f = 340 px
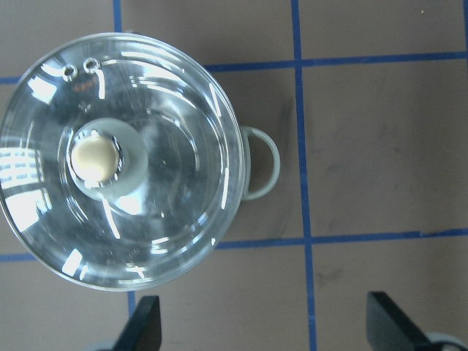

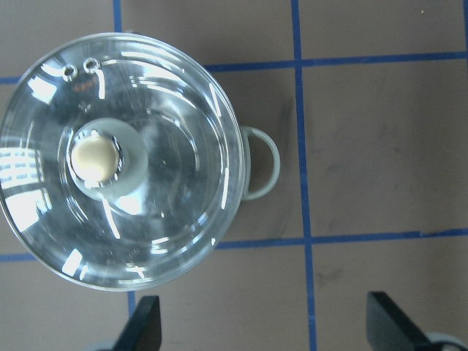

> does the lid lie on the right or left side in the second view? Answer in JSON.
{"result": "left"}
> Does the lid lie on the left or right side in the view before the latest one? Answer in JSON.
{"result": "left"}
